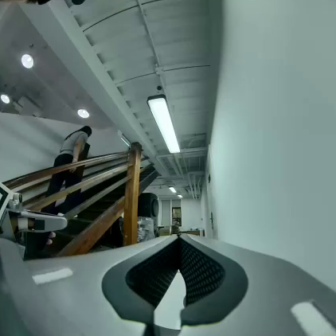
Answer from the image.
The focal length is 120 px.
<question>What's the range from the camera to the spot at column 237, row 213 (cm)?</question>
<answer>Close to 71 cm.</answer>
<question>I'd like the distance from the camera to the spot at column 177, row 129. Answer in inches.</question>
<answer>Depth: 82 in.</answer>
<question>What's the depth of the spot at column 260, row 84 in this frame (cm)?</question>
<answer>Close to 32 cm.</answer>
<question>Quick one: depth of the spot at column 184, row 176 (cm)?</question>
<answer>Roughly 350 cm from the viewpoint.</answer>
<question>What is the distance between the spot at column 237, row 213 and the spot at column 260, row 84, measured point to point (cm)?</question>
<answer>They're about 75 cm apart.</answer>
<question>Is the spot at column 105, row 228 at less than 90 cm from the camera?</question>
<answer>No.</answer>
